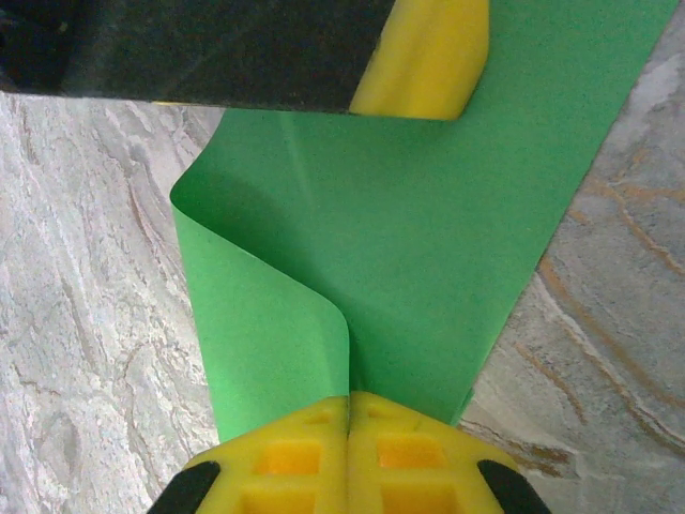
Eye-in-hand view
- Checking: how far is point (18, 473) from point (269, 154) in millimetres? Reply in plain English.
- About 202 mm, straight-line.
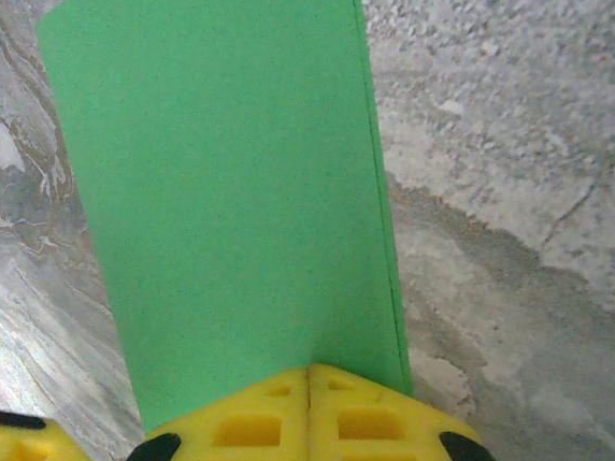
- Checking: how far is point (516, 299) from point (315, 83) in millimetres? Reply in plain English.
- About 50 mm, straight-line.
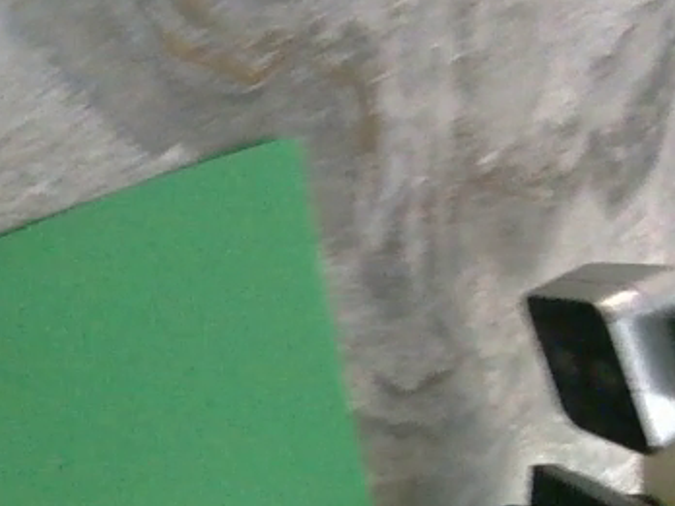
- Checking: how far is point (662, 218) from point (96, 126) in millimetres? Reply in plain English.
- About 336 mm, straight-line.
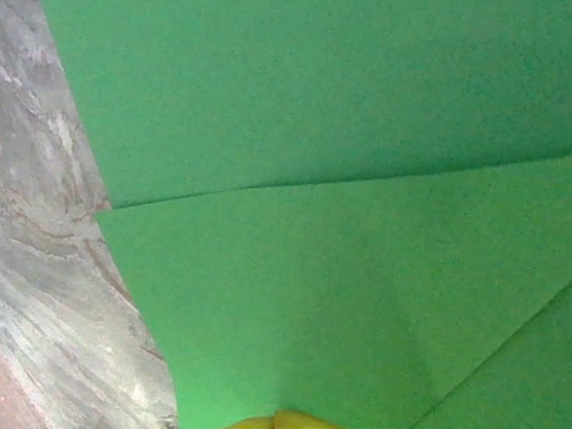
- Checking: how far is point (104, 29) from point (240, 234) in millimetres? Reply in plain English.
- About 45 mm, straight-line.
